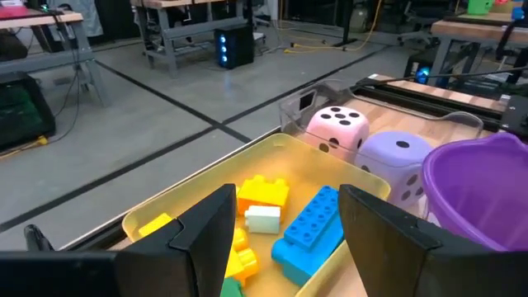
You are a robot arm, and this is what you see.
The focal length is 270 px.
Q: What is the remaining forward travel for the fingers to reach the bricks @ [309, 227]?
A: Roughly 14.7 cm.
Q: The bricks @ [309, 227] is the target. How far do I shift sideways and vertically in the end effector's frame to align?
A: Right by 3.7 cm, down by 12.1 cm.
